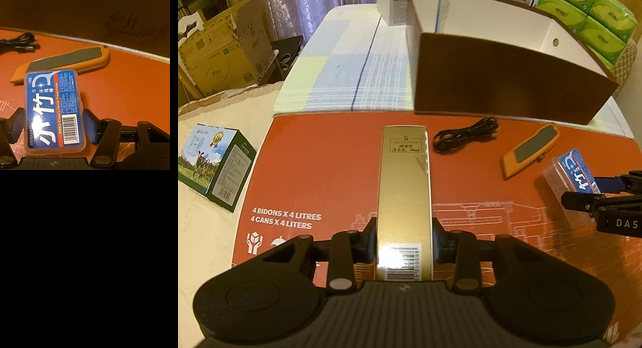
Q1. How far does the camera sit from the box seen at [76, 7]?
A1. 204 millimeters.

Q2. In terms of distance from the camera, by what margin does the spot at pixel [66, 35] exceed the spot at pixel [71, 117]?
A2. 129 millimeters.

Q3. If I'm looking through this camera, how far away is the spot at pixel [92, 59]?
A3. 225 millimeters.

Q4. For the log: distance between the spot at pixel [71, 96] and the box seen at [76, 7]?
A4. 130 millimeters.

